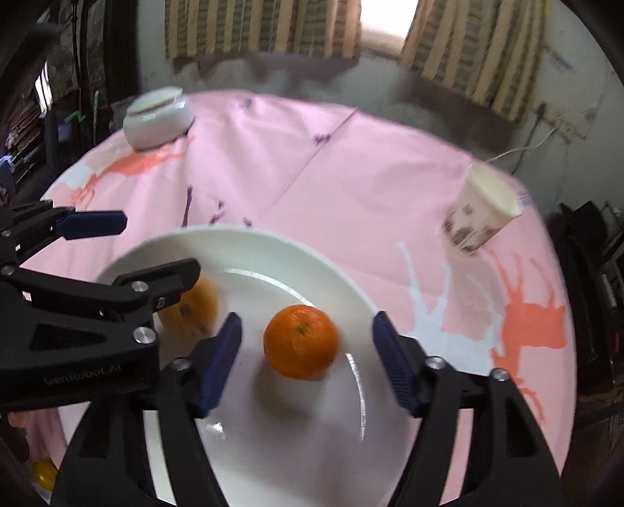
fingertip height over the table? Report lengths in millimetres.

The tips are 50 mm up.

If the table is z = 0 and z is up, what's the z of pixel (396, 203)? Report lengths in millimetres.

It's 0 mm up.

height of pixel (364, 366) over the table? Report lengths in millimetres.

Its height is 21 mm.

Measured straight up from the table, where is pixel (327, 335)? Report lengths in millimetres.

Its height is 45 mm.

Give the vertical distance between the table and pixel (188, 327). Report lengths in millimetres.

Its height is 31 mm.

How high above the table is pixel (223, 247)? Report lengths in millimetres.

It's 29 mm up.

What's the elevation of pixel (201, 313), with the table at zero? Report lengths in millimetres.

Its height is 35 mm.

